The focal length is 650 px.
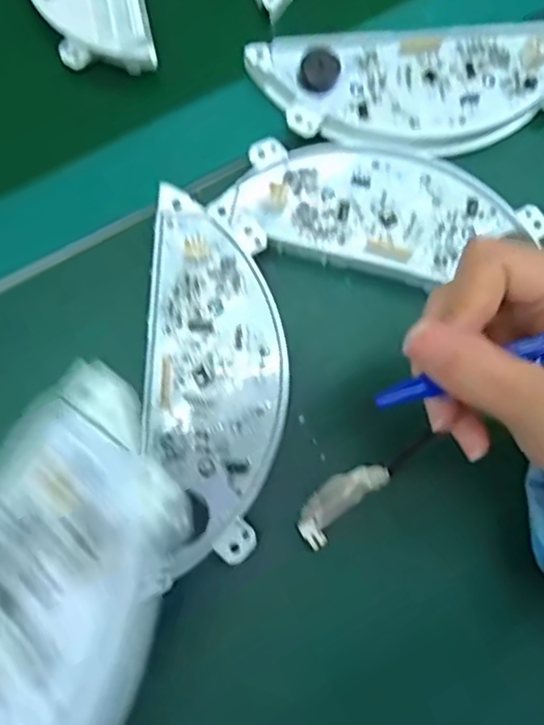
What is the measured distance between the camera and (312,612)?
33.4 centimetres

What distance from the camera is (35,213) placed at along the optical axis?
20.13 inches

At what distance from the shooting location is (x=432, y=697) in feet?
1.088

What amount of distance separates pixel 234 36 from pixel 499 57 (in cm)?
23.4

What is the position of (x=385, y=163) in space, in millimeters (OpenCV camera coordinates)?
(58, -102, 322)

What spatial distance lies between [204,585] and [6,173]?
361 mm

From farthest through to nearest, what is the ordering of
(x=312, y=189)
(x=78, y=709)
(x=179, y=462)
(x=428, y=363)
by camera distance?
(x=312, y=189) → (x=179, y=462) → (x=428, y=363) → (x=78, y=709)

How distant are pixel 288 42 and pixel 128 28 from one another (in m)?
0.087

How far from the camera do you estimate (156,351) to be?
0.965 ft

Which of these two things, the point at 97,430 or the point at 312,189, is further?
the point at 312,189

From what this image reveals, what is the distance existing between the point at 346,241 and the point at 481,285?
11.5 cm

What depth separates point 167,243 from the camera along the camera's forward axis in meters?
0.300

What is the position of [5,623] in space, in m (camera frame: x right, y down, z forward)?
(-0.075, 0.073, 0.189)

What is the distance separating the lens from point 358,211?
1.041 ft

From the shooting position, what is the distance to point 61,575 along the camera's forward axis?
19.2cm

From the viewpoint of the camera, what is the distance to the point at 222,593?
32.3cm

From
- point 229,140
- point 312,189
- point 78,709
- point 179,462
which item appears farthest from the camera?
point 229,140

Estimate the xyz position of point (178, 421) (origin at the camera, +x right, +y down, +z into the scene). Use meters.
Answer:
(-0.042, 0.026, 0.292)

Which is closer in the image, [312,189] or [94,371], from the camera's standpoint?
[94,371]

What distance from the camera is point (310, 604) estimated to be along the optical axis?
335 mm

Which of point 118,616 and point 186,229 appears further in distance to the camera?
point 186,229

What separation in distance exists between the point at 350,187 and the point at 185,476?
0.161m

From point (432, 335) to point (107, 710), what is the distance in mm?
140
